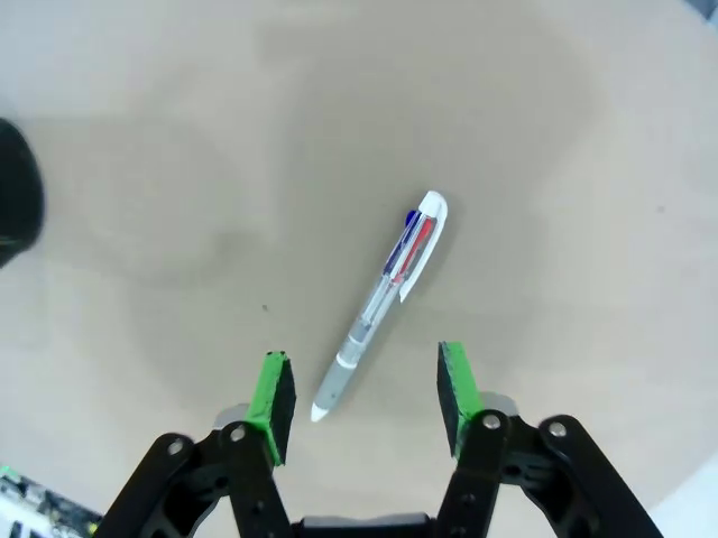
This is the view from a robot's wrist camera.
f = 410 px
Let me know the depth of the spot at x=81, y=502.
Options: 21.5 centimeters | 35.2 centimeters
35.2 centimeters
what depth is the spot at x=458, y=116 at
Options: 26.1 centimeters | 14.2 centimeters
14.2 centimeters
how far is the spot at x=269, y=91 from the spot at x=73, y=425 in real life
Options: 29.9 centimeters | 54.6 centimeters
29.9 centimeters
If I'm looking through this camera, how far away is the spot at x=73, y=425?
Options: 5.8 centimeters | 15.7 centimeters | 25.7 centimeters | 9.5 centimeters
25.7 centimeters
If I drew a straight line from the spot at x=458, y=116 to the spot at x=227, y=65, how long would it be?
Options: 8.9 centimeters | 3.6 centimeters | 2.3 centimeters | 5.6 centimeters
8.9 centimeters
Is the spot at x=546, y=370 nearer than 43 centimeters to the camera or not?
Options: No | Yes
Yes
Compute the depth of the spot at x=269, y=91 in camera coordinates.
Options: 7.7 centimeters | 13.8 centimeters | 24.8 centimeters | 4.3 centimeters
13.8 centimeters
